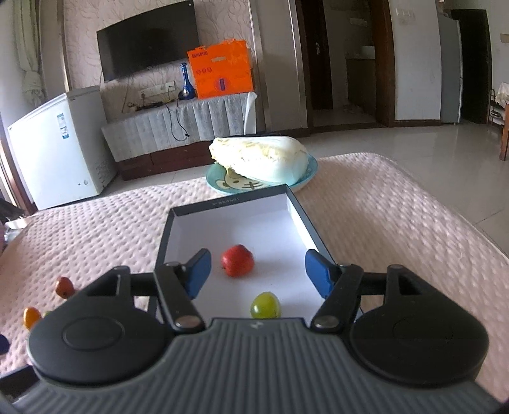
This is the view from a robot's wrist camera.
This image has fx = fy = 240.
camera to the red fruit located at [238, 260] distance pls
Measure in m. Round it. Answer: approximately 0.24 m
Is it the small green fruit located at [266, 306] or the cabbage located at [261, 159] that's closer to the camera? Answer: the small green fruit
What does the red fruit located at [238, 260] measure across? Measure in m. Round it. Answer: approximately 0.04 m
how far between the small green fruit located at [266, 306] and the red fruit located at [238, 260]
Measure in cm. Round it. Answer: approximately 7 cm
